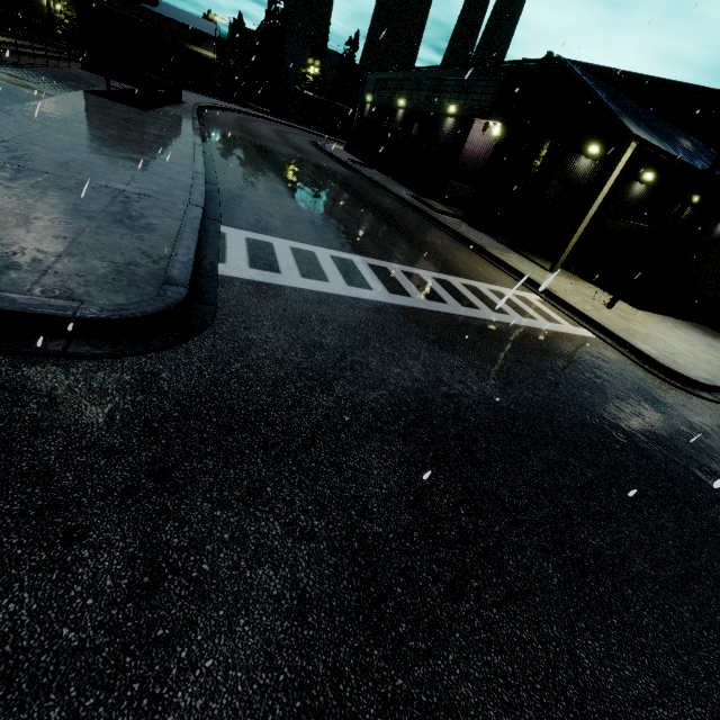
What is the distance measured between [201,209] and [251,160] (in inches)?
462

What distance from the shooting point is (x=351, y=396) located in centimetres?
473

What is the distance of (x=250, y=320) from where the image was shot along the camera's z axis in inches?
218

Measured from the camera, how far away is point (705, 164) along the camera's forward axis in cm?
1639

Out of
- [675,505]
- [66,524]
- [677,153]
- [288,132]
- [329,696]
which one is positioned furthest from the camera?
[288,132]

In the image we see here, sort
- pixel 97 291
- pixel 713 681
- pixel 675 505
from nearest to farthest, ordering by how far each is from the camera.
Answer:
pixel 713 681
pixel 97 291
pixel 675 505

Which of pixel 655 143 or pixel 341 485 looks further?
pixel 655 143

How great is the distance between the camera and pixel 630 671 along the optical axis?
9.53ft

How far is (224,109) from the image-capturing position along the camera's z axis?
1581 inches

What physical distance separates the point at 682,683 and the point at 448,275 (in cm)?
996

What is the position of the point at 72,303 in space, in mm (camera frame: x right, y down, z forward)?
(-3265, -645, 4090)

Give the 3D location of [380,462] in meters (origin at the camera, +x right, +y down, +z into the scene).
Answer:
(0.23, 1.12, 3.93)

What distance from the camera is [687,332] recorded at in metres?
14.4

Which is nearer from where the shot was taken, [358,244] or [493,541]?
[493,541]

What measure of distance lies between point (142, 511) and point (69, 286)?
10.5 ft

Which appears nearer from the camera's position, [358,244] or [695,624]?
[695,624]

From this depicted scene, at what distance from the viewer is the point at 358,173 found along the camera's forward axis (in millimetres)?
27688

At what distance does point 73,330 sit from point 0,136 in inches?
315

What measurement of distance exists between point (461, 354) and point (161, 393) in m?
5.06

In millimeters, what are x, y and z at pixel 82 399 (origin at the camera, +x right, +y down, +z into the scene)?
(-2636, 380, 3422)

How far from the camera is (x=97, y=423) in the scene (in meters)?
3.26

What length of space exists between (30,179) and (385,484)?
8.46 m

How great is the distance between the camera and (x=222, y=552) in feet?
8.84
